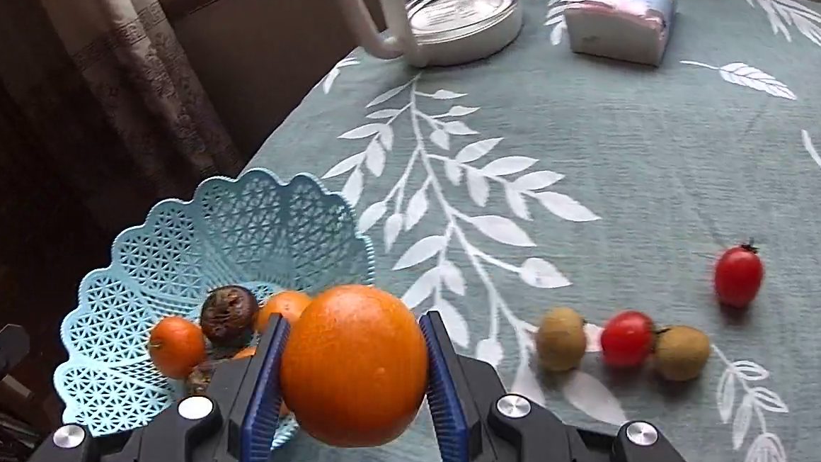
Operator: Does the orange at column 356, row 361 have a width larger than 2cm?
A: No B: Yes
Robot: B
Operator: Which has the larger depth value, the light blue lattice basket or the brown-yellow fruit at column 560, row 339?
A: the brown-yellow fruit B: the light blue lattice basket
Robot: B
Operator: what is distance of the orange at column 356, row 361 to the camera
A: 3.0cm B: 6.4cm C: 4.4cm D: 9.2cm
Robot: D
